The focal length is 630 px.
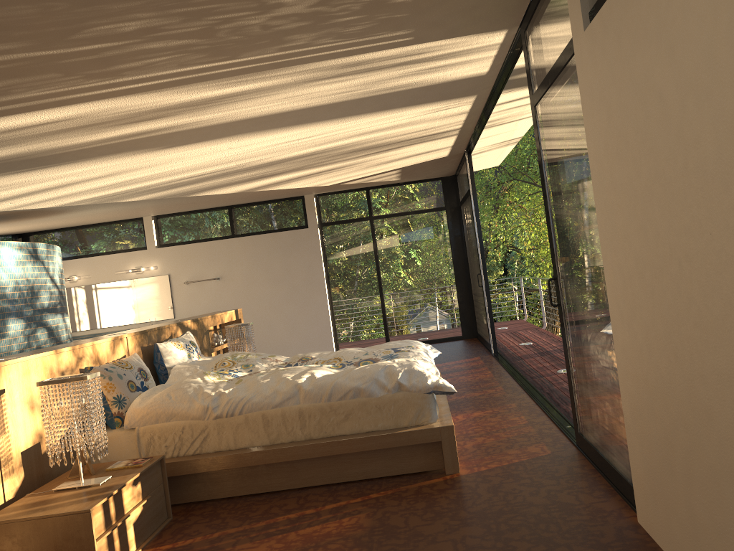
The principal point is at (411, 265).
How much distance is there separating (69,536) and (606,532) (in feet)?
7.21

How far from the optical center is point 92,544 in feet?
8.58

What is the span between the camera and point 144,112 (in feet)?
10.8

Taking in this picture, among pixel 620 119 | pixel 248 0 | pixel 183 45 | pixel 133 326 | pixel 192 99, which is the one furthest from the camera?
pixel 133 326

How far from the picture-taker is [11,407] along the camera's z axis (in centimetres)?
303

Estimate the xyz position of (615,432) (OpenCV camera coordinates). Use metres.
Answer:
(0.93, 0.76, 2.88)

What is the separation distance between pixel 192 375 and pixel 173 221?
6.17 metres

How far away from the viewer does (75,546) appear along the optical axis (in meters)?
2.62

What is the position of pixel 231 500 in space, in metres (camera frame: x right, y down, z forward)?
(-1.01, 1.32, 3.56)

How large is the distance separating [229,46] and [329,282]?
693 centimetres

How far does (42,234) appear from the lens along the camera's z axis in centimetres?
963

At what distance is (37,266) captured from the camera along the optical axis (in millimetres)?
4760

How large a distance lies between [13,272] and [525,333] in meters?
6.58

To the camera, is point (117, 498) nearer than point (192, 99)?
Yes

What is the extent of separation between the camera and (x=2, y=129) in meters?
2.99

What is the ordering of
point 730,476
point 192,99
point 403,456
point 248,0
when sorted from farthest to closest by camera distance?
point 403,456 → point 192,99 → point 248,0 → point 730,476

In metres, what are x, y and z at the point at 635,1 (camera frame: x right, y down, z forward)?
(0.68, -0.80, 1.93)

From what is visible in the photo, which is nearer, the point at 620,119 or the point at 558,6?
the point at 620,119

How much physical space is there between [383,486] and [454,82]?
2751 millimetres

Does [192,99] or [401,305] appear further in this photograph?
[401,305]

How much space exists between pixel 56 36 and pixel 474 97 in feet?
11.1

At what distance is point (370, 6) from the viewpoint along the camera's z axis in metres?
2.84

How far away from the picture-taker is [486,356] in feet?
24.9
